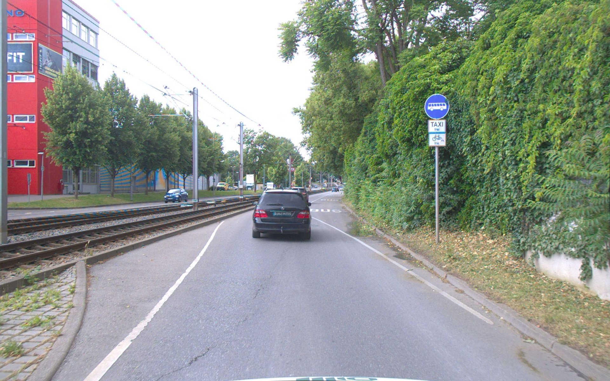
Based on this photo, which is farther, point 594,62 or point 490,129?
point 490,129

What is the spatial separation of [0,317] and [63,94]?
47.2 metres

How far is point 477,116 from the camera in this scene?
1087cm

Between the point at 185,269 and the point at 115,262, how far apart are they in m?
1.63

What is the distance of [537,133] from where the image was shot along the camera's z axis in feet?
25.9

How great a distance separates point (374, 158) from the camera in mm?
25588

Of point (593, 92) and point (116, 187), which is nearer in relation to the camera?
point (593, 92)

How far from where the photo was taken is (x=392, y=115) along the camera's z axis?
639 inches

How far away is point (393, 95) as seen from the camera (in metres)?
15.1

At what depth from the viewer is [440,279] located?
883 centimetres

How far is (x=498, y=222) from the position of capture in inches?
457

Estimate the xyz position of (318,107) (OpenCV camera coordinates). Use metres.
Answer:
(0.54, -5.03, 33.97)

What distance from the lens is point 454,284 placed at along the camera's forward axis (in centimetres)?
842

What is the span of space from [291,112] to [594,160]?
29442mm

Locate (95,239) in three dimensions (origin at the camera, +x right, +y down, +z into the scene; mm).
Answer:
(-6121, 1415, 14620)

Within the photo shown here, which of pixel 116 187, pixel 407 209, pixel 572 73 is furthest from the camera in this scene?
pixel 116 187

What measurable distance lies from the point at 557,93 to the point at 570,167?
1.72m

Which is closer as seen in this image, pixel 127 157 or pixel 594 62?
pixel 594 62

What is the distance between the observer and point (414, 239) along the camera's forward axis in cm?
1390

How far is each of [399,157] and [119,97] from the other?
45.4m

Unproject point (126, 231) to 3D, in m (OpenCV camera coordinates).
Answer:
(-6.25, 1.43, 17.48)

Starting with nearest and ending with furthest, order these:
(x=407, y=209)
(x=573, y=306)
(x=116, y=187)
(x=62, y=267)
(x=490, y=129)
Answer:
(x=573, y=306) < (x=62, y=267) < (x=490, y=129) < (x=407, y=209) < (x=116, y=187)

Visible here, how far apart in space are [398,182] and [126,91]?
47555 millimetres
